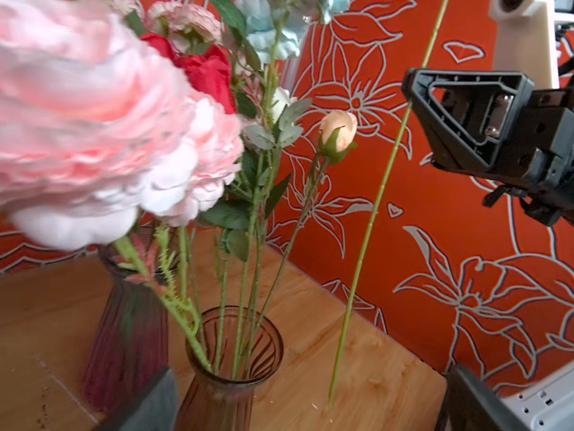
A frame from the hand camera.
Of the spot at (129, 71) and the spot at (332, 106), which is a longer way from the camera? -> The more distant is the spot at (332, 106).
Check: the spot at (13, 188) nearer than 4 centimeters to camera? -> no
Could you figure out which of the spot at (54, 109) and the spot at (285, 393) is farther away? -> The farther one is the spot at (285, 393).
